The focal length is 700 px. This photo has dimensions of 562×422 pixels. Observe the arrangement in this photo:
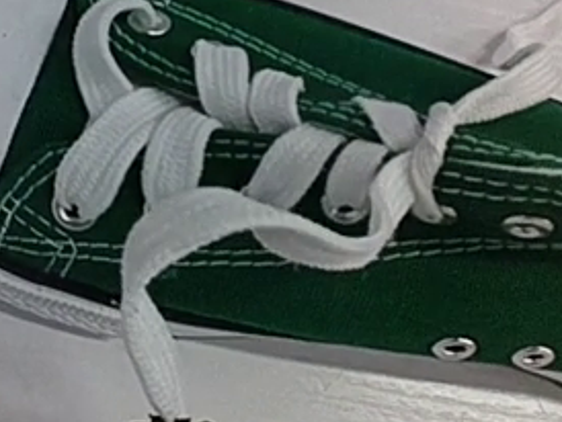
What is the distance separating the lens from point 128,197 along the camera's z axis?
0.436 ft

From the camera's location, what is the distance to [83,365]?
0.167 meters

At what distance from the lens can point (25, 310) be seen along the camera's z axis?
16.8cm

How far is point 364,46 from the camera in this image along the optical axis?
160mm

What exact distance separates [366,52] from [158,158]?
0.058 meters

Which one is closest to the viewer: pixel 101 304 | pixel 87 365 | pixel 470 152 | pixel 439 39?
pixel 470 152

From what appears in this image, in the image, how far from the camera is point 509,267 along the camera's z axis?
0.130m

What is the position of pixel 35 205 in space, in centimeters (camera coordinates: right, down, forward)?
(-4.8, 0.0, 13.3)

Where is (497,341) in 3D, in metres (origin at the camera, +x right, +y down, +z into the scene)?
(0.044, 0.027, 0.137)

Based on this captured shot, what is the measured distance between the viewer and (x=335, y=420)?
0.561 ft

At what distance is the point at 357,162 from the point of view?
12.2 cm

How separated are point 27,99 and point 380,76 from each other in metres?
0.077

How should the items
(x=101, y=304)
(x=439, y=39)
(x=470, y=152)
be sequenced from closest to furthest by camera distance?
(x=470, y=152), (x=101, y=304), (x=439, y=39)

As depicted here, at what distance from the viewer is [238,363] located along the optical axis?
172 mm

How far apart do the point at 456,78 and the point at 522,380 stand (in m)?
0.082

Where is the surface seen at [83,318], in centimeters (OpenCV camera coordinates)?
(-4.3, 2.5, 15.1)

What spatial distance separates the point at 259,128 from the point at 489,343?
0.210 feet

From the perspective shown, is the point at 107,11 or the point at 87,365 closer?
the point at 107,11

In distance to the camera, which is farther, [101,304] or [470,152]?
[101,304]

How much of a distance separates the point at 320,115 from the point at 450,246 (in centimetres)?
3.4

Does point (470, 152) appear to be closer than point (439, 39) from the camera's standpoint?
Yes

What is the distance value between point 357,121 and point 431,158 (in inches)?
0.67

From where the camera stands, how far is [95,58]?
136 mm
